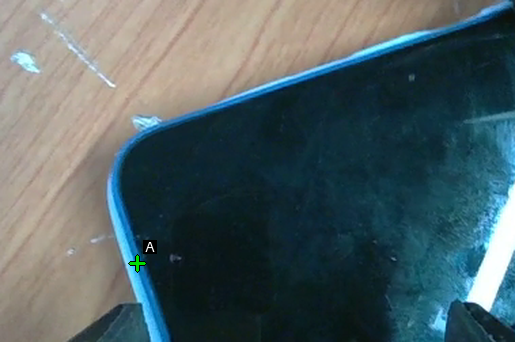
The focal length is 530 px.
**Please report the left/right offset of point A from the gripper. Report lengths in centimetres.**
3.3 centimetres to the left, roughly.

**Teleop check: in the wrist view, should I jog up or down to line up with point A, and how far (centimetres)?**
A correction of 0.3 centimetres up.

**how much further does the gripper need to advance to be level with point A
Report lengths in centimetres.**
Point A is 1.7 centimetres ahead.

